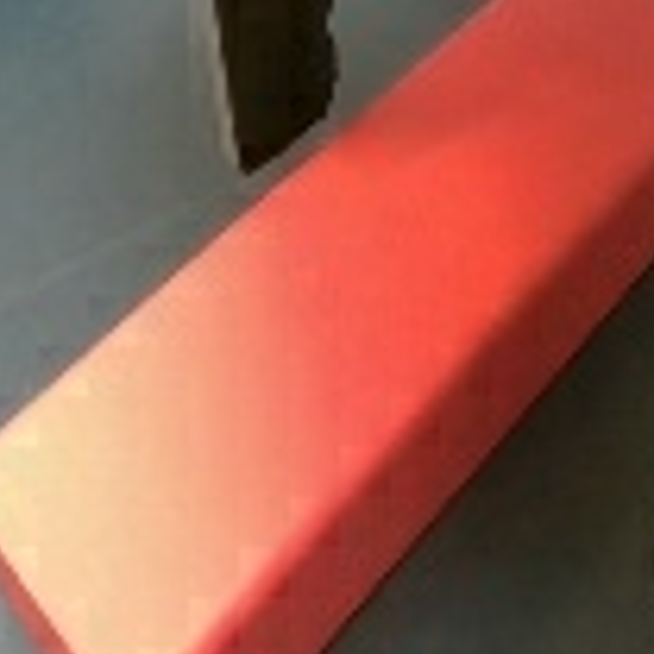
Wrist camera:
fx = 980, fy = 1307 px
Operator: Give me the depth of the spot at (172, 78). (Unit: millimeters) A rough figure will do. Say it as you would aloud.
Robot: two hundred twelve millimetres
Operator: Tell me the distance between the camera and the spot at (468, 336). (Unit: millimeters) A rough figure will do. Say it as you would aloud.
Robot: one hundred forty-one millimetres
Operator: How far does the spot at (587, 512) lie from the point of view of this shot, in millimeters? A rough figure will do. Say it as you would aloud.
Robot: one hundred fifty-five millimetres
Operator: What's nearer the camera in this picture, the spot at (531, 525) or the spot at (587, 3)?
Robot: the spot at (531, 525)
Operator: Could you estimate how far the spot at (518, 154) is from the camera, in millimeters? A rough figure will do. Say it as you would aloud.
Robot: one hundred fifty-nine millimetres
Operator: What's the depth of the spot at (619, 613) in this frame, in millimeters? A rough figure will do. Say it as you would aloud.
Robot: one hundred forty-five millimetres
